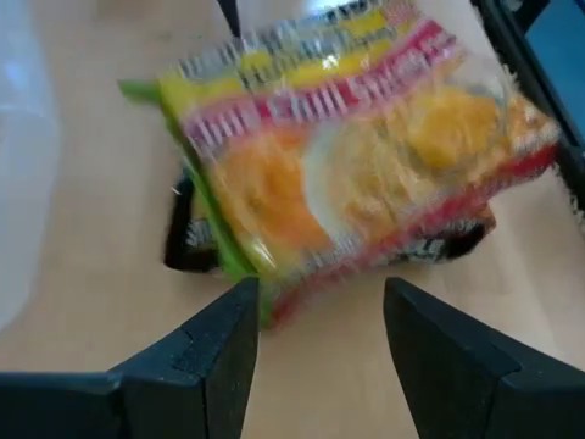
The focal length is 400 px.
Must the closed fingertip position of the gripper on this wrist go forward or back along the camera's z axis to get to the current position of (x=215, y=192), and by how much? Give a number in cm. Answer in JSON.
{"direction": "forward", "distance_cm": 2.2}

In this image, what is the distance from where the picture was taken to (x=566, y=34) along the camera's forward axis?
2.053m

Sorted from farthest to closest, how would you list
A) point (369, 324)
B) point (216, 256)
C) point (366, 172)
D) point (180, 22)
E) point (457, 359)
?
point (180, 22) → point (369, 324) → point (216, 256) → point (366, 172) → point (457, 359)

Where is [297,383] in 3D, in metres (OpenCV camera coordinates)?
(0.002, 0.064, 0.154)

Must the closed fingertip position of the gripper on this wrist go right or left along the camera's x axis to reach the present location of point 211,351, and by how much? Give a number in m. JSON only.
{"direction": "left", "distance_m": 0.021}

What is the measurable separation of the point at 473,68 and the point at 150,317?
15.7 cm

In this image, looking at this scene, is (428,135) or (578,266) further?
(578,266)

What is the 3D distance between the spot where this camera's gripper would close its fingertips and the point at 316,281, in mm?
10

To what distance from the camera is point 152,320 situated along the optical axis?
0.513 feet

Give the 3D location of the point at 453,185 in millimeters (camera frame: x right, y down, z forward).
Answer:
(53, -11, 131)

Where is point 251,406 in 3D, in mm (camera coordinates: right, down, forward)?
(-15, 70, 146)

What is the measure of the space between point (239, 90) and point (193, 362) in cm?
10.6

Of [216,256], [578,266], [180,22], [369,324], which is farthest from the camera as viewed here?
[180,22]

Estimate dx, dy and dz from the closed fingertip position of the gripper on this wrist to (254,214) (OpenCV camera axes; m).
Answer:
(-0.020, -0.022, 0.014)

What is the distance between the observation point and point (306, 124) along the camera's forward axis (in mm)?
133

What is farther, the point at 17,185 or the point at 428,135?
the point at 17,185

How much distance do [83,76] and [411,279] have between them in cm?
20.7

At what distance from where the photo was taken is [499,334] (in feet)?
0.238

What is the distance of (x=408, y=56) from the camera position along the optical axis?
0.490 feet

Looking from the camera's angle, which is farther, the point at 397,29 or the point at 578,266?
the point at 578,266

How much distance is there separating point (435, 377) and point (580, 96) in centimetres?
218.4

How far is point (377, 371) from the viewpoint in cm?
16.2

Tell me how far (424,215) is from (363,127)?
0.035 m

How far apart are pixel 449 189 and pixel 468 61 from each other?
5.6cm

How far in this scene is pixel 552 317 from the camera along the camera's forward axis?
0.190 metres

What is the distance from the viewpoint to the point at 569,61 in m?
1.915

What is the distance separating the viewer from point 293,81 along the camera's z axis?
141mm
